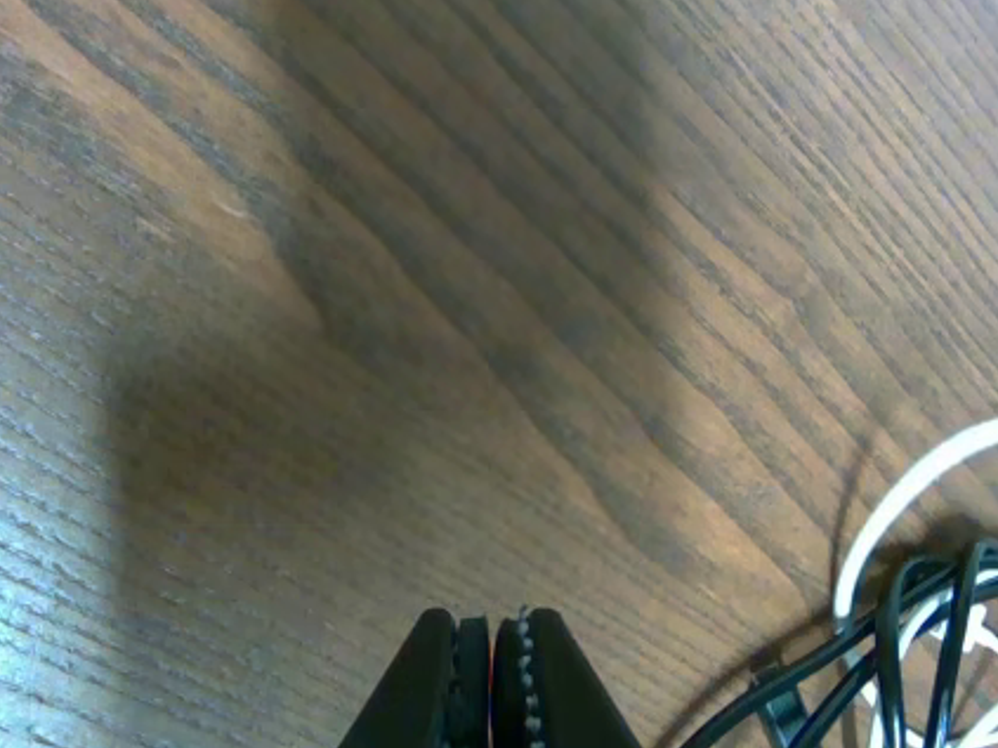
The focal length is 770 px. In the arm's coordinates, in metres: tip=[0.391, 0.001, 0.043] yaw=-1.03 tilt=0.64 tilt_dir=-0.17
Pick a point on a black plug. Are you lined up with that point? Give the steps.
Black plug: at (784, 713)
Going straight down, the gripper lands at: (364, 566)
Offset right in the image ≈ 0.104 m
Offset up in the image ≈ -0.045 m
Image right, in the arm's axes = (cos(yaw), sin(yaw)) = (cos(-1.03), sin(-1.03)) = (0.515, -0.857)
Image up, in the arm's axes = (-sin(yaw), cos(yaw)) = (0.857, 0.515)
Move = offset right * image right + offset up * image up = 0.104 * (0.515, -0.857) + (-0.045) * (0.857, 0.515) = (0.015, -0.112) m
New position = tip + move = (0.391, 0.001) + (0.015, -0.112) = (0.406, -0.111) m
Distance to move = sqrt(0.015^2 + (-0.112)^2) = 0.113 m
Lined up (within 0.02 m)? 0.113 >= 0.02, so no
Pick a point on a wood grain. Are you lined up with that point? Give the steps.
Wood grain: at (329, 296)
Going straight down, the gripper lands at: (364, 566)
Offset right in the image ≈ -0.007 m
Offset up in the image ≈ 0.050 m
Image right, in the arm's axes = (cos(yaw), sin(yaw)) = (cos(-1.03), sin(-1.03)) = (0.515, -0.857)
Image up, in the arm's axes = (-sin(yaw), cos(yaw)) = (0.857, 0.515)
Move = offset right * image right + offset up * image up = -0.007 * (0.515, -0.857) + 0.050 * (0.857, 0.515) = (0.039, 0.032) m
New position = tip + move = (0.391, 0.001) + (0.039, 0.032) = (0.430, 0.033) m
Distance to move = sqrt(0.039^2 + 0.032^2) = 0.050 m
Lined up (within 0.02 m)? 0.050 >= 0.02, so no
